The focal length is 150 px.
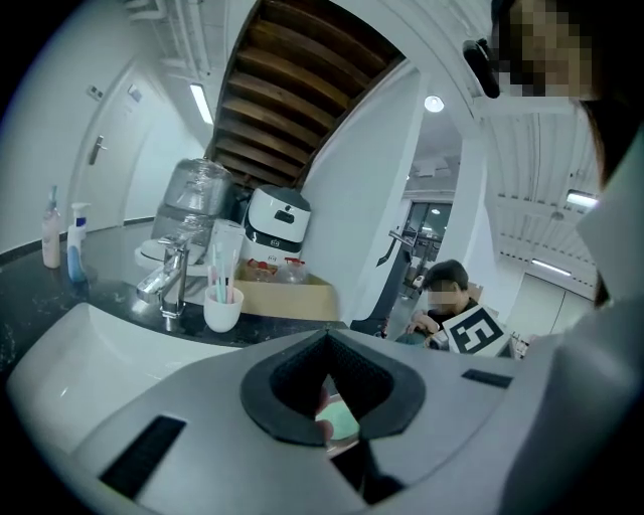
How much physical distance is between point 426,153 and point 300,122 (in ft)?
17.595

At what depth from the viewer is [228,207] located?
131.9cm

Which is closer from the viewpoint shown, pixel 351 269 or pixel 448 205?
pixel 351 269

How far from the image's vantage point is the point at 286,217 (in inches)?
47.06

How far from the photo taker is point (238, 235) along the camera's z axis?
0.845 metres

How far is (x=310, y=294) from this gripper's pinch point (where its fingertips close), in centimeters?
68.3

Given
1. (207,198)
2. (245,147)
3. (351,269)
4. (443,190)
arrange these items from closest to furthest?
(351,269) < (207,198) < (245,147) < (443,190)

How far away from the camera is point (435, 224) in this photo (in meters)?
5.613

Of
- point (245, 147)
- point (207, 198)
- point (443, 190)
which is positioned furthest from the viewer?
point (443, 190)

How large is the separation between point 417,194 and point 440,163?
76.21 inches

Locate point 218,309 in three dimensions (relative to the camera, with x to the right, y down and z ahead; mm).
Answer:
(-196, 101, 242)

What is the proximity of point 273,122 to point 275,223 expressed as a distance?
1.180 m

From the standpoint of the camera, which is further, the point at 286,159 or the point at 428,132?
the point at 428,132

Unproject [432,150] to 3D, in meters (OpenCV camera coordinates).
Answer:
(3.717, -3.621, 3.962)

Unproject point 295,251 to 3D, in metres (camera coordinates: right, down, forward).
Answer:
(-0.258, -0.029, 1.344)

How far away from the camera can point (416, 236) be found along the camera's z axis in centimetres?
627.5

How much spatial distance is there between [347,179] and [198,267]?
1234mm

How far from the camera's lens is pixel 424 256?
579.5 centimetres

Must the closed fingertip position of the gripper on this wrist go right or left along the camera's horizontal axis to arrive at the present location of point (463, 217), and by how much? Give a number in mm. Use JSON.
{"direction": "right", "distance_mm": 1206}

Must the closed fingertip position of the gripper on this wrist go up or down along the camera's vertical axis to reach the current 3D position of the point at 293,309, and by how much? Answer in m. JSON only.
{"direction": "down", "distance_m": 0.203}

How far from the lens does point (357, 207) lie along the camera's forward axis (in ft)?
3.144

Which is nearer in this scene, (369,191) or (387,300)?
(369,191)

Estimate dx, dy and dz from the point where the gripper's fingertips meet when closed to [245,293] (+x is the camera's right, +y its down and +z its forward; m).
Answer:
(-0.339, 0.106, 0.474)

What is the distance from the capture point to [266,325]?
0.352 metres

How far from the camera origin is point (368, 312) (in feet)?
4.049

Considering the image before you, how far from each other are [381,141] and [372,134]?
0.202m

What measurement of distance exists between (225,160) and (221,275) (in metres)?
2.226
